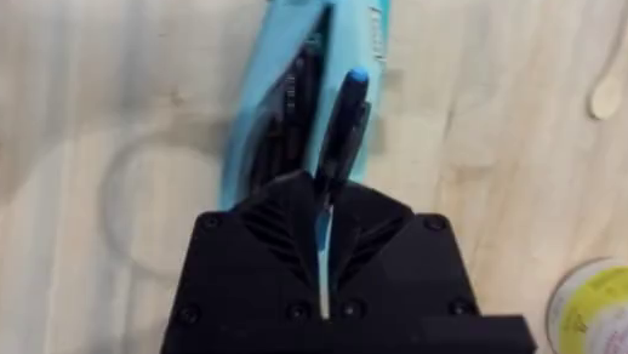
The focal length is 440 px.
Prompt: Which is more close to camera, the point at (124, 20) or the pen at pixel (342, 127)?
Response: pen at pixel (342, 127)

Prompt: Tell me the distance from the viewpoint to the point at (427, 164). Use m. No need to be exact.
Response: 0.36

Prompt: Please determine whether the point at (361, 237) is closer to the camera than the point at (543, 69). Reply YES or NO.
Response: YES

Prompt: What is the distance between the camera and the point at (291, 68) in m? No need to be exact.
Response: 0.24

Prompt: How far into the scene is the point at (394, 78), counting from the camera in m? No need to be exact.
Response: 0.34

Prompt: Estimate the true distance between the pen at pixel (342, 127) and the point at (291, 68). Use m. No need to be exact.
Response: 0.07

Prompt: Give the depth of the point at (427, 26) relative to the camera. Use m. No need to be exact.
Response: 0.33

